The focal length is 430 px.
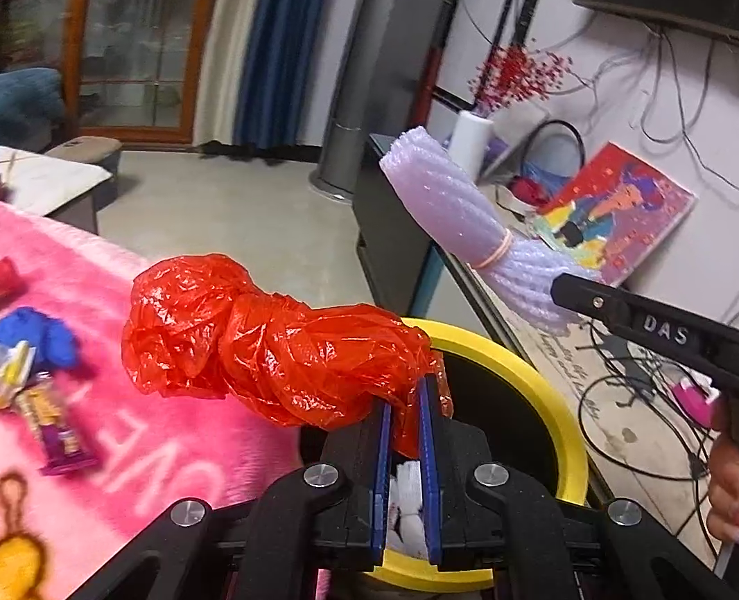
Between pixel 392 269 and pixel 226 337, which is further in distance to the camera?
pixel 392 269

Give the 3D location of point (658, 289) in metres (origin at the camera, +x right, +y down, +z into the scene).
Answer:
(0.606, -0.019, 0.750)

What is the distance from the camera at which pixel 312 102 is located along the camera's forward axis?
80.52 inches

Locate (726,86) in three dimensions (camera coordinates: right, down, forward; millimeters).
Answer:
(687, -420, 532)

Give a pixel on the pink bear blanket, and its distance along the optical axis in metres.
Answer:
(137,476), 0.194 metres

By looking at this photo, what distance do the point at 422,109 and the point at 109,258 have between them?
1.826 metres

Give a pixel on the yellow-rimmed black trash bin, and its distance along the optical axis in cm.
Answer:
(546, 393), 39.1 cm

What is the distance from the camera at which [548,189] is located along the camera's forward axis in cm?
104.3

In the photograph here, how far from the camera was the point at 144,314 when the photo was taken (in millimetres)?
144

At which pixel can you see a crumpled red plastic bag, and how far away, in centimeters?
[269,348], 13.1 centimeters

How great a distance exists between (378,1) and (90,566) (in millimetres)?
1928

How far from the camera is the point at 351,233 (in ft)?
5.605

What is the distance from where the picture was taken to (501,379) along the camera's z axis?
0.422 metres

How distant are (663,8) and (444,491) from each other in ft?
3.276

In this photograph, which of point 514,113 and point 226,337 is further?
point 514,113

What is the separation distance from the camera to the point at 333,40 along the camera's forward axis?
186.3 centimetres

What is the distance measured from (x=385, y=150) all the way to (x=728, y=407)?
3.974 feet

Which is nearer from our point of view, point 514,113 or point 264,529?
point 264,529

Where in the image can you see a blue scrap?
(33, 337)

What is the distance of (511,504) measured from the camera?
0.069 m

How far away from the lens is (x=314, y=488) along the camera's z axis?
76 mm
